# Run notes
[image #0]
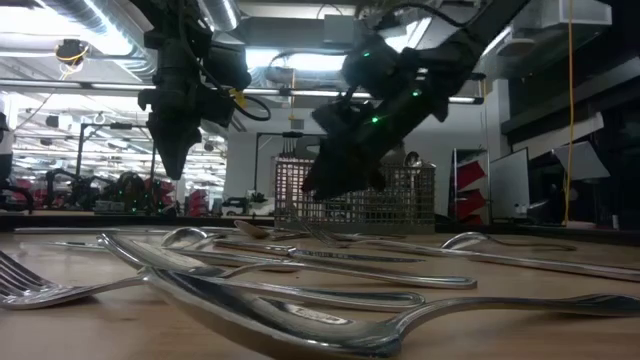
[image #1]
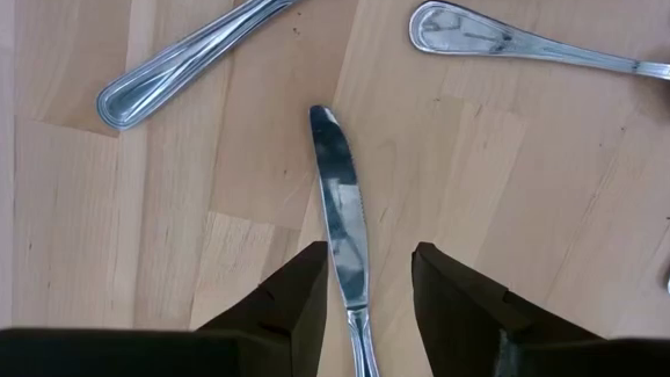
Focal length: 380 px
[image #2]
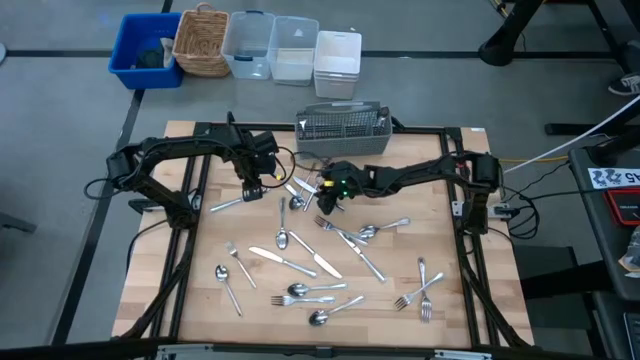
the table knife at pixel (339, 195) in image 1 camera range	7 inches
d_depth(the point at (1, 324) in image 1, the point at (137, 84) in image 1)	1 inch
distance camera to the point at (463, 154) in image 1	7 inches
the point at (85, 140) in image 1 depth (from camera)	7 inches
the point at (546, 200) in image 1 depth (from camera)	8 inches
